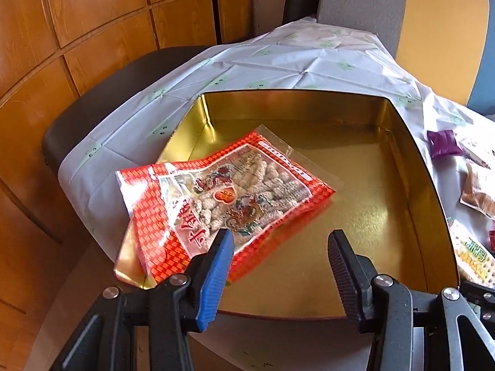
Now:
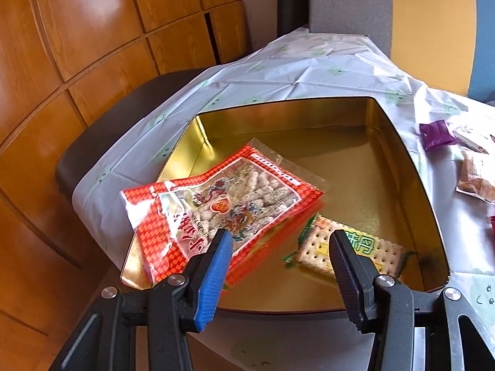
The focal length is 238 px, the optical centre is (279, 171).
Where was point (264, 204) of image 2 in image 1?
[274, 197]
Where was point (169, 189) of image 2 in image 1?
[169, 172]
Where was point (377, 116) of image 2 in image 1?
[390, 118]
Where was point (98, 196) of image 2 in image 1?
[87, 172]
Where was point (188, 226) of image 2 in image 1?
[188, 215]
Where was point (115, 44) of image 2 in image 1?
[118, 13]
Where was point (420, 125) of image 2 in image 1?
[428, 132]
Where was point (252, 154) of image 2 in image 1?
[259, 142]
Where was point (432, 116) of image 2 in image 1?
[439, 124]
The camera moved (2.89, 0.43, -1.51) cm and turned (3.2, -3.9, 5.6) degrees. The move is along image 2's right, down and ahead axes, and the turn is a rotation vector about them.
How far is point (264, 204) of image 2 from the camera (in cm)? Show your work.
Same point in image 1: (274, 197)
Lens distortion: small
Without the rotation = (274, 197) rotated by (-3.2, 3.9, -5.6) degrees = (293, 210)
Parallax in x = 293 - 264 = 29 px
Pixels from centre = 293 - 279 = 14 px
Depth = (focal length * move right - pixels from centre * move ahead) / parallax = (238 * 2.89 - 14 * (-1.51)) / 29 = (687.82 - (-21.14)) / 29 = 708.96 / 29 = 24.4 cm
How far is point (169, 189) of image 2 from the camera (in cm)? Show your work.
Same point in image 1: (169, 172)
Lens distortion: too large to triangulate
Estimated depth: about 25.3 cm
